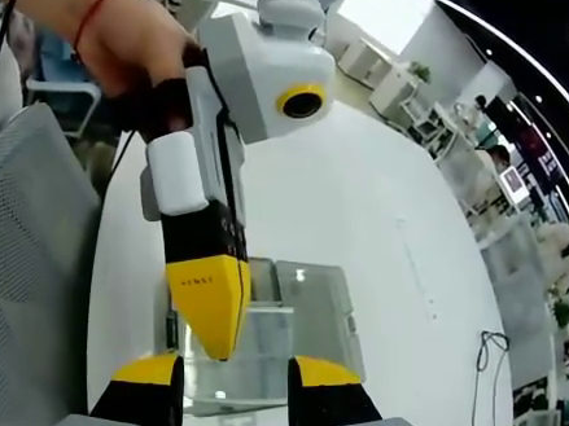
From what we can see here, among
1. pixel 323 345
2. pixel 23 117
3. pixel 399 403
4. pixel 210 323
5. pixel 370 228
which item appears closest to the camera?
pixel 210 323

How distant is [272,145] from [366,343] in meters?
0.39

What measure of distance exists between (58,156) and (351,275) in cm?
42.9

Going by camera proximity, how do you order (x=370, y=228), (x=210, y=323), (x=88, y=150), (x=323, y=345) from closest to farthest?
(x=210, y=323), (x=323, y=345), (x=370, y=228), (x=88, y=150)

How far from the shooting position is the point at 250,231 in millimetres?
374

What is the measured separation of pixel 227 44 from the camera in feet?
0.36

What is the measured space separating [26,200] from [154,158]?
0.562 feet

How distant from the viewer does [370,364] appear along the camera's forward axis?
34.7 cm

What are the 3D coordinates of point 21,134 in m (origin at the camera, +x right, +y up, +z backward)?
(-0.208, 0.073, -0.139)

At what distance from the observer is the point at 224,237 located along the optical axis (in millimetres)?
109

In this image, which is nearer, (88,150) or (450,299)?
(450,299)

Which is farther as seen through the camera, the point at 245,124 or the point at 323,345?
the point at 323,345

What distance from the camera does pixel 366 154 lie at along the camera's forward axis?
0.73m

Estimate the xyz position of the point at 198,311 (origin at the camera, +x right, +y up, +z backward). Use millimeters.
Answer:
(-36, -42, -107)

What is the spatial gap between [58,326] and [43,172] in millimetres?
151

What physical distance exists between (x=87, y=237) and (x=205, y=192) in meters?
0.25

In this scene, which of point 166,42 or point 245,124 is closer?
point 166,42

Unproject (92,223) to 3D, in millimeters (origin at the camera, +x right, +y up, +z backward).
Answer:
(-226, -8, -269)

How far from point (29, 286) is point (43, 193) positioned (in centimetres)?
8.7

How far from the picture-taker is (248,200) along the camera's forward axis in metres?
0.41

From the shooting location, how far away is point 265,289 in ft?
1.00

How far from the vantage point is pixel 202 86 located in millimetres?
112

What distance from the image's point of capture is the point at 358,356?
309 mm
